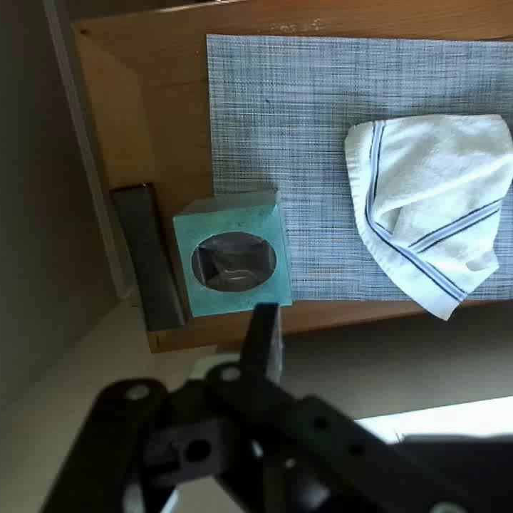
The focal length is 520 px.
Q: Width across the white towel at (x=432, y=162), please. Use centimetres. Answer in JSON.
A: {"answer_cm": 18.4}
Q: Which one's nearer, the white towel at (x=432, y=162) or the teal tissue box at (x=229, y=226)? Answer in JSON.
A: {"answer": "teal tissue box"}
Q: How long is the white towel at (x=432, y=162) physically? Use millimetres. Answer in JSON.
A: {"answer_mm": 263}
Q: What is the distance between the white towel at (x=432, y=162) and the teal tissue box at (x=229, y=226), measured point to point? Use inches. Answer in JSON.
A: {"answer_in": 10.5}
